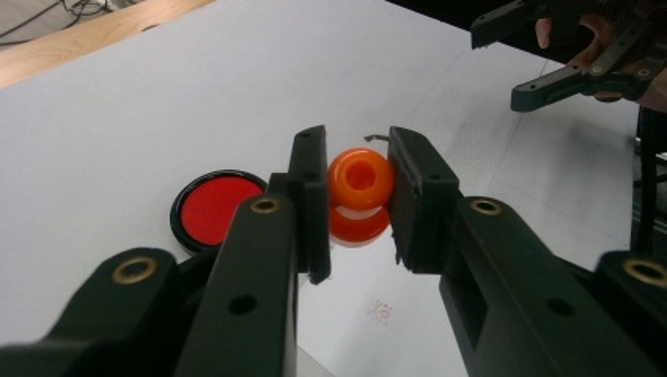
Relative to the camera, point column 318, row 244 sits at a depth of 3 inches.
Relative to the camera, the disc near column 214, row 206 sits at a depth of 9 inches.
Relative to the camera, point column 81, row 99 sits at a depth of 11 inches.
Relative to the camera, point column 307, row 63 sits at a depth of 14 inches.
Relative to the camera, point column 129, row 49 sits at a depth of 14 inches.
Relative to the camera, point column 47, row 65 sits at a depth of 14 inches.
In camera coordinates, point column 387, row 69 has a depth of 15 inches.
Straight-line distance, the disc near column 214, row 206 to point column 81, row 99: 7 inches.
